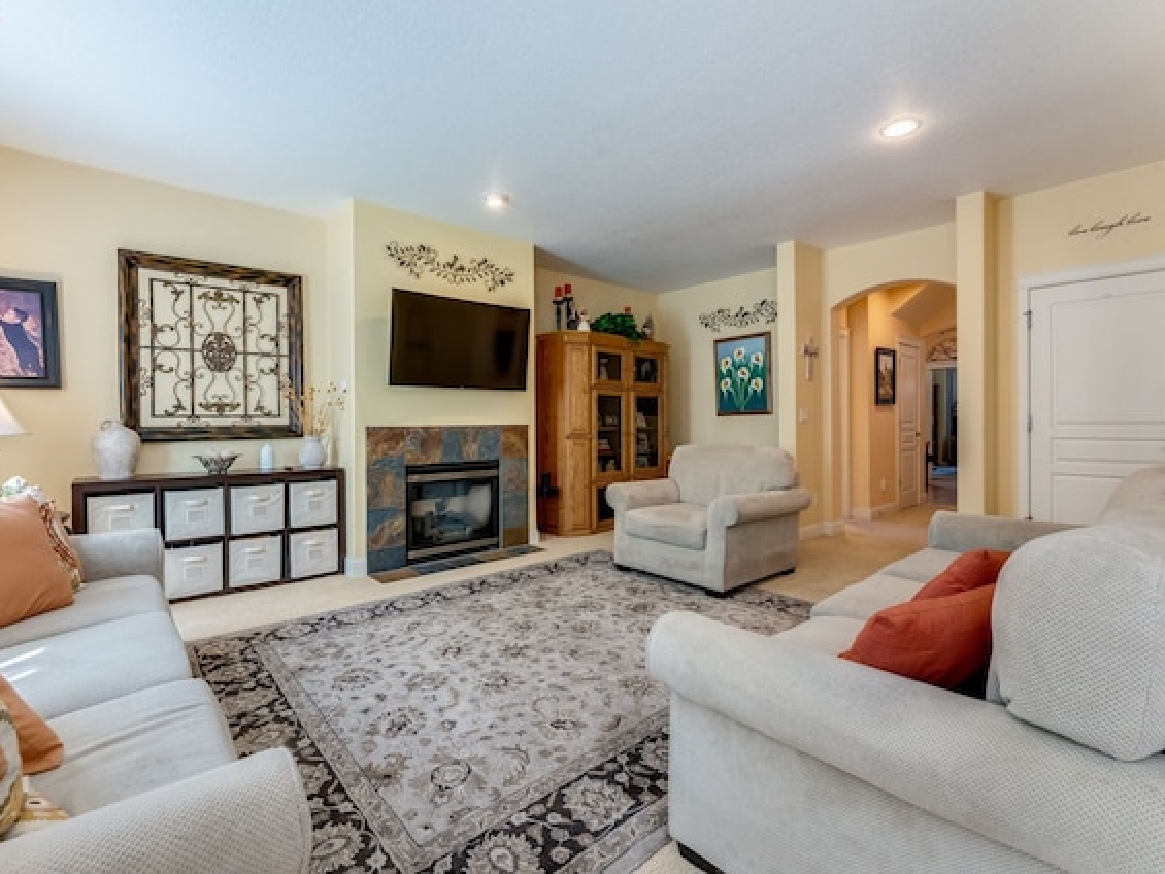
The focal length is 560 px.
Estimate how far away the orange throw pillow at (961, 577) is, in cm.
136.1
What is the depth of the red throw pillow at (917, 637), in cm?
110.7
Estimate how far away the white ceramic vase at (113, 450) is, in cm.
324.0
